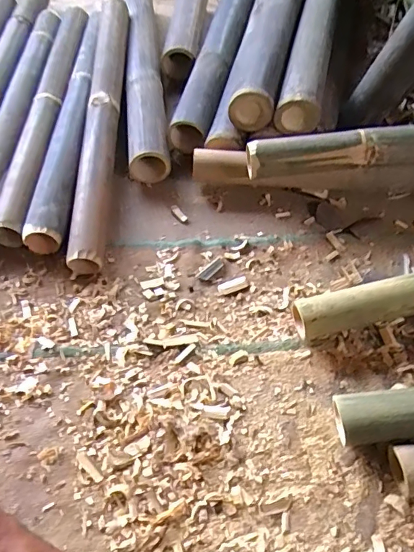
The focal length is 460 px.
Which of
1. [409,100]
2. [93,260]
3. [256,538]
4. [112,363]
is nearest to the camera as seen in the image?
[256,538]

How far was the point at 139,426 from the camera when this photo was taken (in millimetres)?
585

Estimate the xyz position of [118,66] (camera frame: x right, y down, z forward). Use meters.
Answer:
(-0.165, -0.385, 0.892)

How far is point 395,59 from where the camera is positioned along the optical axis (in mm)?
785

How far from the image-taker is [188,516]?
1.724ft

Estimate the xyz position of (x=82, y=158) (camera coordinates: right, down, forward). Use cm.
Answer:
(-20.1, -18.7, 76.0)

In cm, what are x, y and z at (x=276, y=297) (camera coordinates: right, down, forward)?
(10.3, 3.4, 69.9)

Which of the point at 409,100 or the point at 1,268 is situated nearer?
the point at 1,268

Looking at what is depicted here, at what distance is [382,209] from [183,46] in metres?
0.49

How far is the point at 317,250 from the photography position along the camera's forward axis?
748mm

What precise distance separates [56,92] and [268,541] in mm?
854

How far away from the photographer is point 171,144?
860 millimetres

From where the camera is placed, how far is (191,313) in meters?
0.69

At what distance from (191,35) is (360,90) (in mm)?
371

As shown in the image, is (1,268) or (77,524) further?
(1,268)

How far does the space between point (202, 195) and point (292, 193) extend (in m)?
0.16

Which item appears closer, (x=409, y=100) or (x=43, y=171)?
(x=43, y=171)

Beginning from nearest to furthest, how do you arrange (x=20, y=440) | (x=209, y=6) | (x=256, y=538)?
(x=256, y=538)
(x=20, y=440)
(x=209, y=6)

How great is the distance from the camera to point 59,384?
24.37 inches

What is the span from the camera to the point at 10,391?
2.010ft

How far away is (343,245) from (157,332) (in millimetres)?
327

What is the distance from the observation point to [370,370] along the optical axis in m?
0.63

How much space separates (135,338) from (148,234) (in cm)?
19.4
